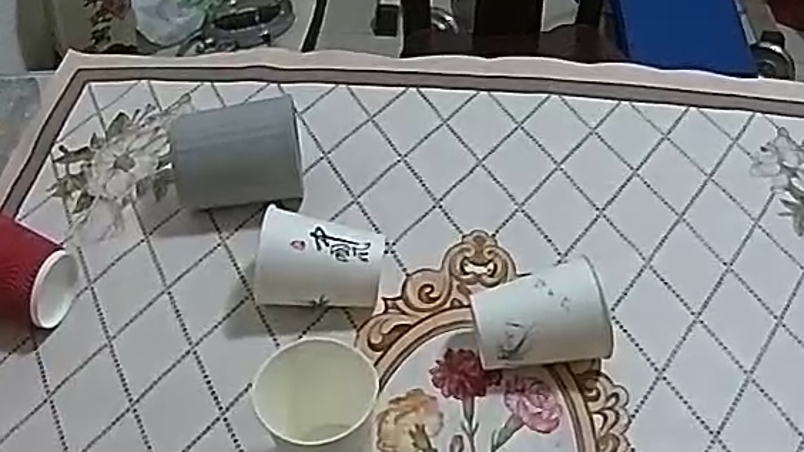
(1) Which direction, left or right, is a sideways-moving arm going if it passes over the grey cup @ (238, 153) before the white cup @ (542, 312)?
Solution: right
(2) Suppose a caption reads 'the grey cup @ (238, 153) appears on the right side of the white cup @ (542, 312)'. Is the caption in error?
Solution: yes
